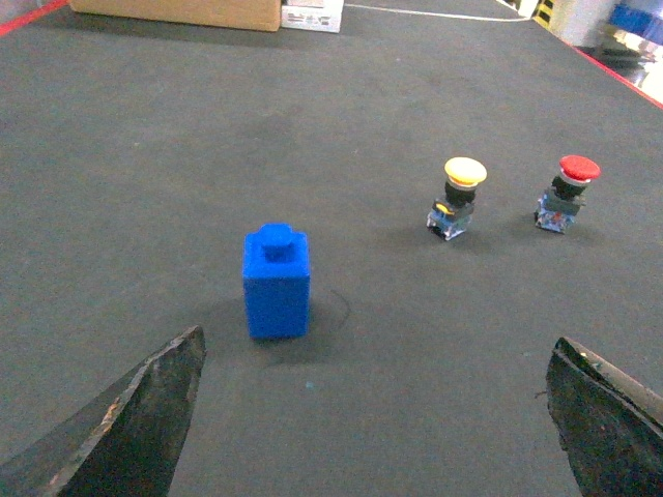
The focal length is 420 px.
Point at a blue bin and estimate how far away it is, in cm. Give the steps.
Pixel: (277, 271)
Edge pixels: (243, 281), (309, 281)
Apparent span = 309 − 243 = 66 px
True span ≈ 4.4 cm
Depth = focal length × true span / apparent span = 420 × 4.4 / 66 = 28.0 cm
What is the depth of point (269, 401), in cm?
29.3
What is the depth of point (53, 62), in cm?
71.3
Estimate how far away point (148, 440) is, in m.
0.077
